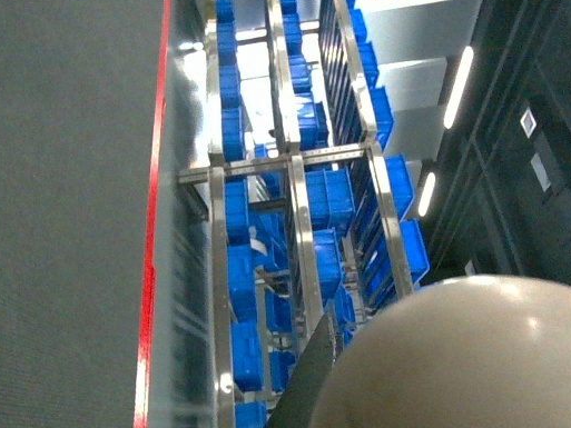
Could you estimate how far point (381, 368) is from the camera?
0.079m

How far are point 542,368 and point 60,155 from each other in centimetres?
39.2

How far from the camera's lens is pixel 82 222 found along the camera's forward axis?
0.398 metres

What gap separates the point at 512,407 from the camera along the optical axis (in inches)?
2.57

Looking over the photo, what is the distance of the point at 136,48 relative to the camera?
1.962 ft

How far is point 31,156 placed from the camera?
339mm

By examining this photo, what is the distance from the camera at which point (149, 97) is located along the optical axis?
62.4cm

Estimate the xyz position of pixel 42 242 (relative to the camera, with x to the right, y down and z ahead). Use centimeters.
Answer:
(-17.5, 2.1, 33.7)

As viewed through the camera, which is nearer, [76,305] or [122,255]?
[76,305]

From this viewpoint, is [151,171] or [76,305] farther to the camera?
[151,171]

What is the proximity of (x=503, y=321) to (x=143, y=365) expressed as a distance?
48.0 centimetres

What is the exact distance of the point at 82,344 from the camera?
0.369 metres

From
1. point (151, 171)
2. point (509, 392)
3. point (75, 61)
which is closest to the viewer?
point (509, 392)

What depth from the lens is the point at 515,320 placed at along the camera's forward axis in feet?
0.244

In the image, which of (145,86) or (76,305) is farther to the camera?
(145,86)

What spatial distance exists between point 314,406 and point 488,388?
39mm

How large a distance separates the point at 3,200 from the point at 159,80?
16.63 inches

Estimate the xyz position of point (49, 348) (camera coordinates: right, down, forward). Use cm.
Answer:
(-16.6, 9.6, 32.6)

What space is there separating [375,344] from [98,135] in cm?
43.5

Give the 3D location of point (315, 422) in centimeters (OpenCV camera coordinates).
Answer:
(0.6, 4.1, 8.6)

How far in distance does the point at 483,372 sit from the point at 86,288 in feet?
1.236

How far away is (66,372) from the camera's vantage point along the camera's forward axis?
34.1cm

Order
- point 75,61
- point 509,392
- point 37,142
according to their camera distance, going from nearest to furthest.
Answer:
point 509,392
point 37,142
point 75,61
